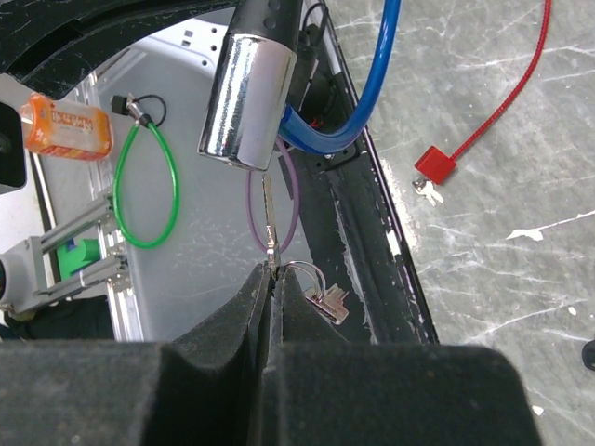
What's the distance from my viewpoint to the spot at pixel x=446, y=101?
About 46 cm
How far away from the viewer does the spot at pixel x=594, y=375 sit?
About 38 cm
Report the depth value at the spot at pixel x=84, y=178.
About 85 cm
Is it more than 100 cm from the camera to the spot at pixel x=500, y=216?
Nope
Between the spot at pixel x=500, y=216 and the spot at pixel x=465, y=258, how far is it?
About 6 cm
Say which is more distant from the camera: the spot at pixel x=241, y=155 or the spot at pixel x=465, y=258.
The spot at pixel x=465, y=258
